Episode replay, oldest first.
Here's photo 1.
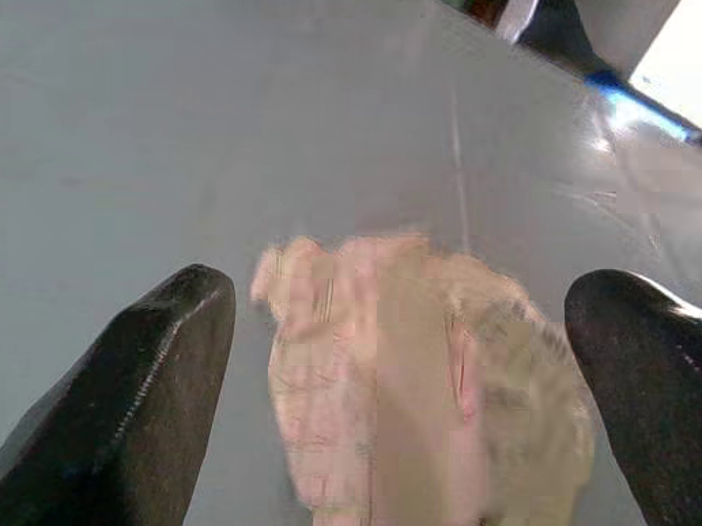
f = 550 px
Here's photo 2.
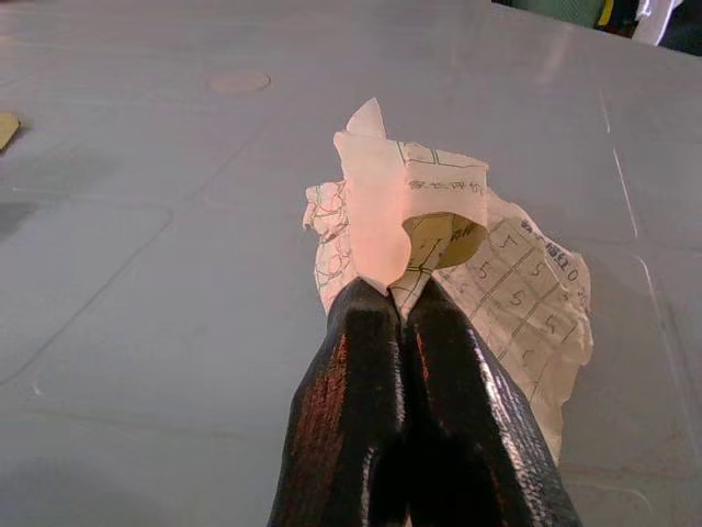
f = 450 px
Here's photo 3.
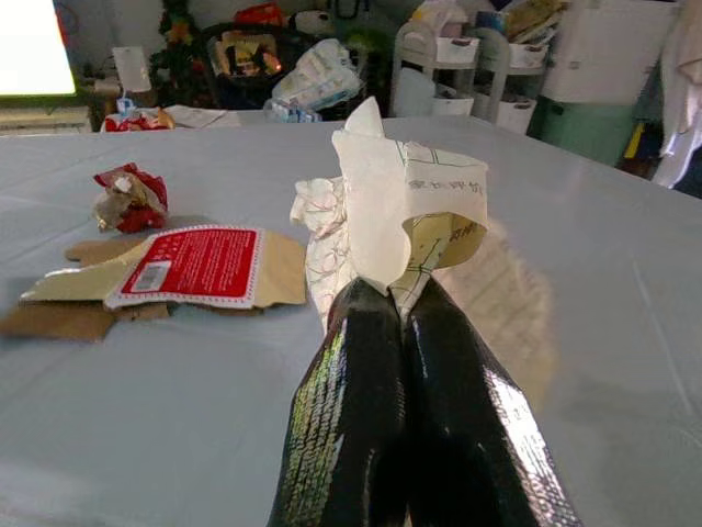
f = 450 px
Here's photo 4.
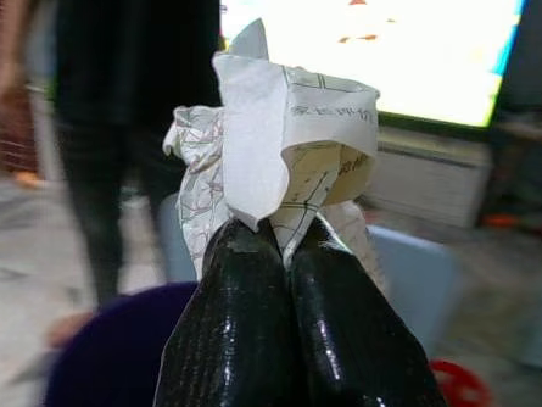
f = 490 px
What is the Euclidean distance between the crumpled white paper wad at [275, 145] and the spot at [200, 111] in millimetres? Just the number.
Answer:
64
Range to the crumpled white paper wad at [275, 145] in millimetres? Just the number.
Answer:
85
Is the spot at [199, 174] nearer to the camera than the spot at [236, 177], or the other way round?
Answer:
spot at [236, 177]
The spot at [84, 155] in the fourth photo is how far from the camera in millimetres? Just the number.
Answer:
915
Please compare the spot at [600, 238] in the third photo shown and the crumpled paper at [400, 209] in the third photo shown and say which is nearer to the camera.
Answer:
crumpled paper at [400, 209] in the third photo shown
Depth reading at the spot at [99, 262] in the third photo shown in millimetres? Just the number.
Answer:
300
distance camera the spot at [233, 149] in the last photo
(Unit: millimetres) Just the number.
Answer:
93
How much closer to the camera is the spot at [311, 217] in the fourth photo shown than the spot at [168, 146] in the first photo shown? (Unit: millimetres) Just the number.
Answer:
134
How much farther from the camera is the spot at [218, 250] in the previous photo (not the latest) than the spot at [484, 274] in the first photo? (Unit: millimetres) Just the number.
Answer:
118
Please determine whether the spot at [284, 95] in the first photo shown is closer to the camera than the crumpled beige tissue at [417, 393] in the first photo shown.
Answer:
no
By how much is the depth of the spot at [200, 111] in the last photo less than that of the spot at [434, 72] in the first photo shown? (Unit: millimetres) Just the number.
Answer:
211
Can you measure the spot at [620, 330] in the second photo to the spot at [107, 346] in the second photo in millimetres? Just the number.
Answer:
166
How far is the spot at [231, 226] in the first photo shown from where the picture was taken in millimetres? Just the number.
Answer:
193
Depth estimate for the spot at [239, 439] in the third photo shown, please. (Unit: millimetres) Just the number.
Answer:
192
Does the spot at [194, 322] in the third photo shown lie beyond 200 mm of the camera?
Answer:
yes
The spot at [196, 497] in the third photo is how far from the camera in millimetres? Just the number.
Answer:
170
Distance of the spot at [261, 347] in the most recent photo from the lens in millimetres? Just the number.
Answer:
58
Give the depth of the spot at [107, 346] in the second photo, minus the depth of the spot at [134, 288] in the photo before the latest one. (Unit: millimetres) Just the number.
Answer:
-123
